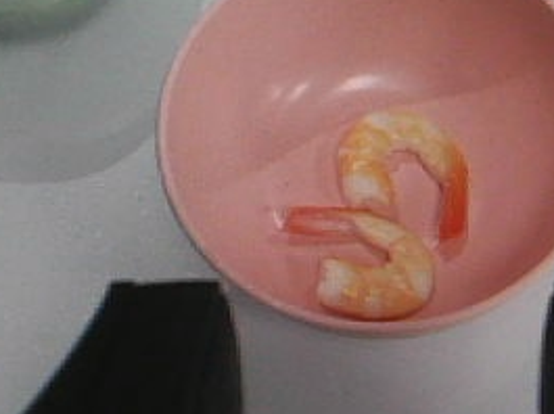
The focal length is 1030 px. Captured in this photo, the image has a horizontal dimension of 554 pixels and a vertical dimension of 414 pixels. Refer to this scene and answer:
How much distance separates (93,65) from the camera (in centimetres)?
39.2

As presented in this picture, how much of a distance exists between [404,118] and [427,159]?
0.02 meters

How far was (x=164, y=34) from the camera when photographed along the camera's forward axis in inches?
15.54

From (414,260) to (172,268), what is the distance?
0.272 ft

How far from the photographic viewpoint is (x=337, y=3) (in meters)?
0.34

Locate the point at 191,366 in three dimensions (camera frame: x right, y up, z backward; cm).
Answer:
(-0.8, -1.4, -9.7)

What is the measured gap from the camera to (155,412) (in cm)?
9.1

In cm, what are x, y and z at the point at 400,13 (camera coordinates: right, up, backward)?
(4.2, 6.6, -34.6)

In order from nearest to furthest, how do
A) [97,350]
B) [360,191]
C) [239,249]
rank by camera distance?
[97,350]
[239,249]
[360,191]

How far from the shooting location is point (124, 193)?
36.9cm

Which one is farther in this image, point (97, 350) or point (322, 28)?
point (322, 28)

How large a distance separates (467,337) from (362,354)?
0.03 m

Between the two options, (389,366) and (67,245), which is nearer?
(389,366)

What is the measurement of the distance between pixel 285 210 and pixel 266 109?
0.03 metres

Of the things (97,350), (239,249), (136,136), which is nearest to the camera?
(97,350)

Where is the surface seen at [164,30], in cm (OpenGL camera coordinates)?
(-4.3, 6.8, -39.5)

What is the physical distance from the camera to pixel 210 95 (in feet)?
1.08

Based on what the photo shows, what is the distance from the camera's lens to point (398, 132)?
35.4cm

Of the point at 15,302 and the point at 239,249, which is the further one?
the point at 15,302

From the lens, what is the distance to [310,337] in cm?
34.2

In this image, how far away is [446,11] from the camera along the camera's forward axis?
0.34m

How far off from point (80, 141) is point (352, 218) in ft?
0.35

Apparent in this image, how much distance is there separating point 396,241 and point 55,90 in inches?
5.62
